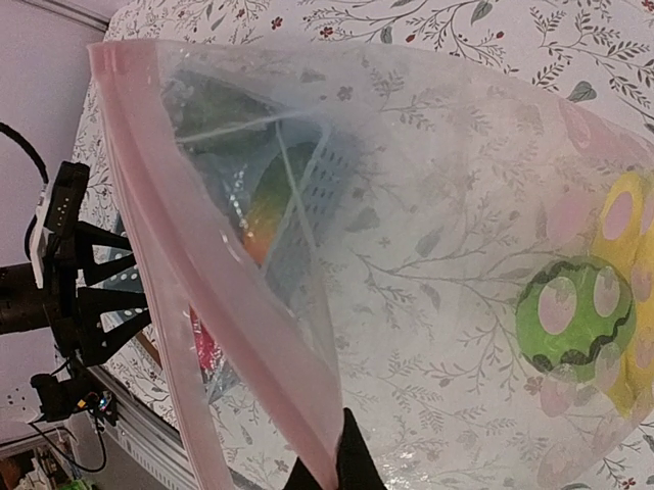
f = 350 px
<question>Straight-line distance, point (519,181) to point (378,287)? Give it in centimeters. Leave out the unit.</question>
<answer>15.0</answer>
<question>What distance is point (578,355) from the camera at? Give it in centimeters. Leave out the unit.</question>
<answer>22.1</answer>
<question>How far from the camera would you say point (492,253) is? Give it in centimeters. Leave out the unit.</question>
<answer>25.8</answer>
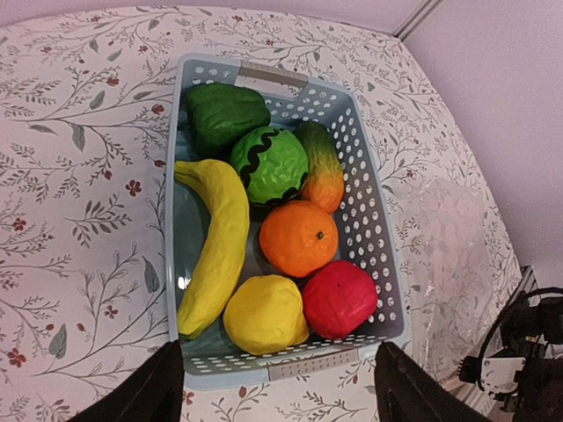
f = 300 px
<question>Straight-line distance, point (111,207) to point (40,222)? Give it in centimeters. Leave out the unit.</question>
<answer>7.7</answer>
<question>What distance is point (519,98) from the camera at? Give it in centimeters. Leave out the unit.</question>
<answer>51.6</answer>
<question>How far from the camera would you say point (99,69) is? Give it in centimeters. Leave out the unit.</question>
<answer>30.6</answer>
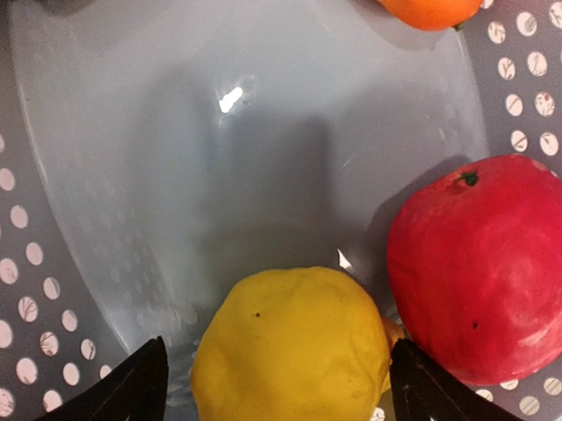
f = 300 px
<question>Straight-line distance, point (413,407) to point (357,121)? Give it in centimeters. Leave out the unit.</question>
<answer>10.3</answer>
<question>What distance is point (413,407) from the camera at? Give it in centimeters. Leave out the unit.</question>
<answer>7.5</answer>
<question>How far from the camera would you say point (118,246) is? Give it in centimeters. Leave out the unit.</question>
<answer>11.0</answer>
